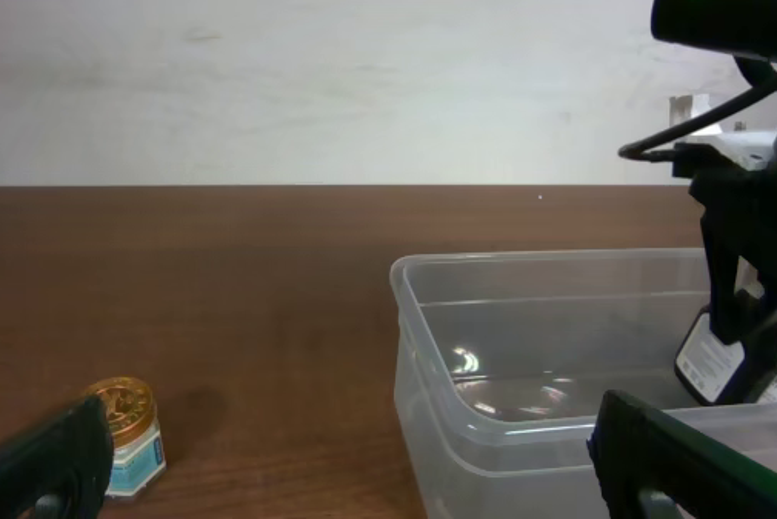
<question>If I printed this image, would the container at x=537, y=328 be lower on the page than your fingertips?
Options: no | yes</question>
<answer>no</answer>
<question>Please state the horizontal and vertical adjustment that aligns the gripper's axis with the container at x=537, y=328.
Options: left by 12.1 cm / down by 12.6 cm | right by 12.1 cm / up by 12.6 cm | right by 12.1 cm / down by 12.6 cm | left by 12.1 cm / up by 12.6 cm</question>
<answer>right by 12.1 cm / down by 12.6 cm</answer>
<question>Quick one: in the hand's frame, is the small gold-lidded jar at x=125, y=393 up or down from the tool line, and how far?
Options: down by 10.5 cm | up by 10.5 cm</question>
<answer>down by 10.5 cm</answer>
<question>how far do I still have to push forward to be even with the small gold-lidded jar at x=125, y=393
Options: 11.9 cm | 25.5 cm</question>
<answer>11.9 cm</answer>
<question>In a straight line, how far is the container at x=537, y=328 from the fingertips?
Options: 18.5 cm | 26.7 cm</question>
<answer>26.7 cm</answer>
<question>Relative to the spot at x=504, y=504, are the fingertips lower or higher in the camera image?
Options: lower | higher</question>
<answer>higher</answer>
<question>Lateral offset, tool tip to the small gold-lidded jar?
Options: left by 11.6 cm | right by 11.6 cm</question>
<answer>left by 11.6 cm</answer>
